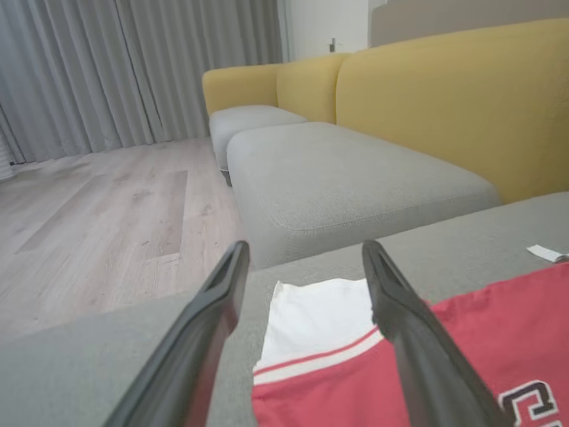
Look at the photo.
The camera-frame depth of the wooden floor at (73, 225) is 149.4 cm.
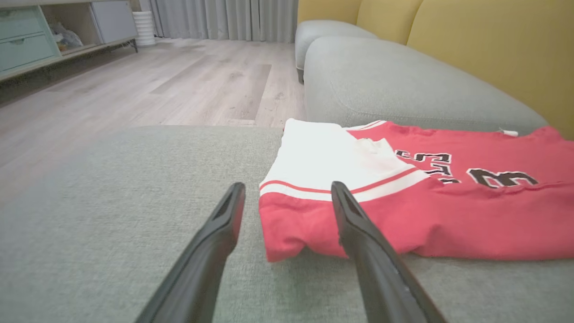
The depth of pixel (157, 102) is 127.3 cm.
